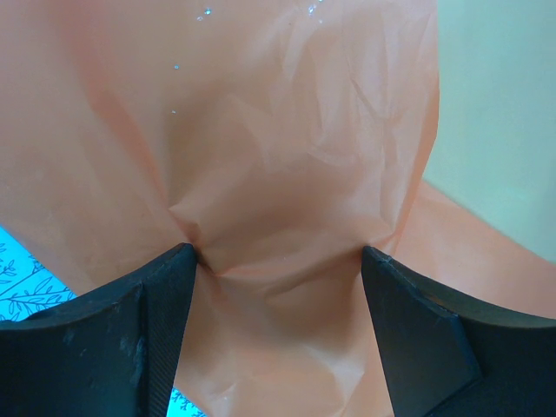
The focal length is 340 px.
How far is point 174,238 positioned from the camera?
0.475ft

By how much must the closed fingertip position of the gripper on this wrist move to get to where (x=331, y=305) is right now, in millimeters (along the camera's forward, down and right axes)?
(3, 24, 24)

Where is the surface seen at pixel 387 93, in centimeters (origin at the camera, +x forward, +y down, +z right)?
(14.4, -4.9, 4.8)

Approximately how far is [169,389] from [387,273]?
0.275 feet

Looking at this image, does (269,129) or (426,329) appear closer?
(426,329)

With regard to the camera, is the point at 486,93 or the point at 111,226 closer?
the point at 111,226

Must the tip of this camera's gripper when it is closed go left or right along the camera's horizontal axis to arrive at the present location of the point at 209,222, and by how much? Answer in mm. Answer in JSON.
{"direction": "left", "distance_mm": 28}

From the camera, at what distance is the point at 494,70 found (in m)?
0.174

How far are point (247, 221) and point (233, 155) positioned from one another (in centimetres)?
2.8

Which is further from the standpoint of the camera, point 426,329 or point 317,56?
point 317,56

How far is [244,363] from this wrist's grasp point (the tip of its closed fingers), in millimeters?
53

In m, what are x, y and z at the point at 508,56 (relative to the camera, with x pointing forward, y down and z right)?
(0.174, -0.079, 0.121)

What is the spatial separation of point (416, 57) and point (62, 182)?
16.1 cm

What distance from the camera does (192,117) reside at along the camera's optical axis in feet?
0.456

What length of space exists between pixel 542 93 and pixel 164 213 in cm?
20.2

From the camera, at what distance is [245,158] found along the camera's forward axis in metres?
0.138

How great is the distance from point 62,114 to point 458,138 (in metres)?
0.185

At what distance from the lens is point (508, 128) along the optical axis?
0.177m

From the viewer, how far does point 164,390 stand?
11.1 centimetres

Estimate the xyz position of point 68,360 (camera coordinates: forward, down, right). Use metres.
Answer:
(0.061, 0.028, -0.037)

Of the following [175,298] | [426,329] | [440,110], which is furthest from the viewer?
[440,110]

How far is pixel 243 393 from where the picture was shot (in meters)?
0.153

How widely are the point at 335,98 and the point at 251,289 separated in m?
0.088

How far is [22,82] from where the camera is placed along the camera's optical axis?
0.453 ft

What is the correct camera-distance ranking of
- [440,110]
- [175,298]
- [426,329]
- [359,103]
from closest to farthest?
[426,329] → [175,298] → [359,103] → [440,110]

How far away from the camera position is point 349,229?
0.146 metres

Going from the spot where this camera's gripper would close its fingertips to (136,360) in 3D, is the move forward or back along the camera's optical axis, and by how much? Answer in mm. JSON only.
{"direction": "back", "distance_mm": 59}
